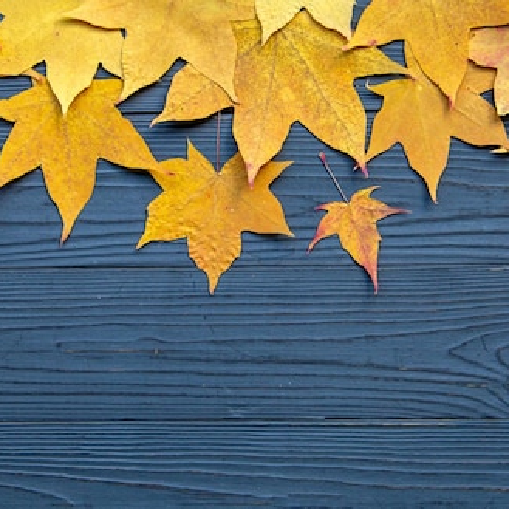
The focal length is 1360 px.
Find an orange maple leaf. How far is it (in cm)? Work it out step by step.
Location: (288, 88)
Edges: (155, 119), (403, 73)
Size in the image = sqrt((403 - 155)^2 + (119 - 73)^2) = 252 px
True size ≈ 17.0 cm
Depth = focal length * true size / size in the image = 1360 * 17.0 / 252 = 91.7 cm
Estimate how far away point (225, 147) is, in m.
0.932
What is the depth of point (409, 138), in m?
0.929
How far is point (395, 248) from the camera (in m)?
0.938
